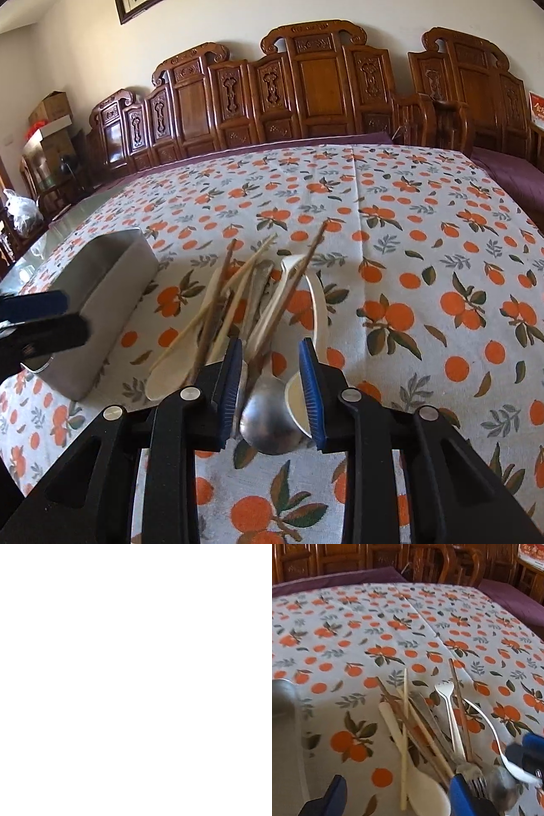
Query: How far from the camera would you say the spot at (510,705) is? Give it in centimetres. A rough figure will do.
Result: About 31 centimetres.
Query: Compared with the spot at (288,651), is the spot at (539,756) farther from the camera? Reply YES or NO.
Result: NO.
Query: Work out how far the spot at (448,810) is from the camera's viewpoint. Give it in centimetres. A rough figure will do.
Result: About 17 centimetres.
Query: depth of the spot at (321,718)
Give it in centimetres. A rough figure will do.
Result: About 25 centimetres.
